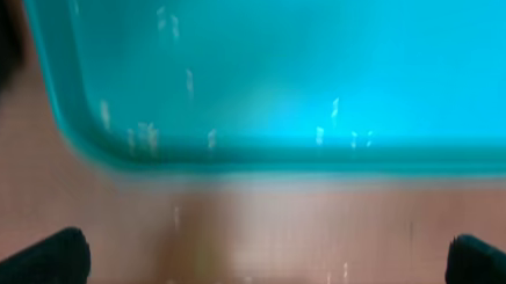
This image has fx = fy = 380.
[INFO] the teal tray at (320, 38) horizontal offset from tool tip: Right 30 millimeters
